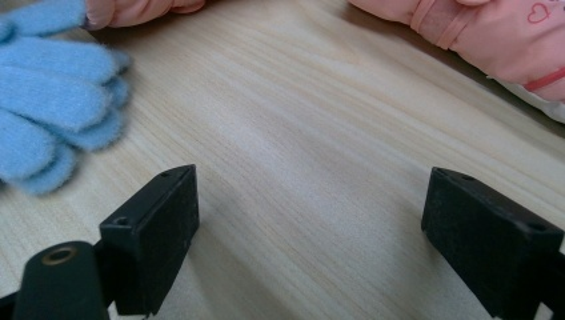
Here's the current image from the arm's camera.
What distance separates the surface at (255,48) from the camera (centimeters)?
14.7 cm or so.
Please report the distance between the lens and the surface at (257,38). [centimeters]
Looks like 15.1 cm.
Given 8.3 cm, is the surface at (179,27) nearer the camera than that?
no
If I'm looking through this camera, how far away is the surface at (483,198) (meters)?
Maybe 0.068 m.
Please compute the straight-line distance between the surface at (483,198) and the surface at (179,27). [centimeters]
Straight line: 15.7 cm.
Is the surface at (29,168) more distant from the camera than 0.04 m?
yes
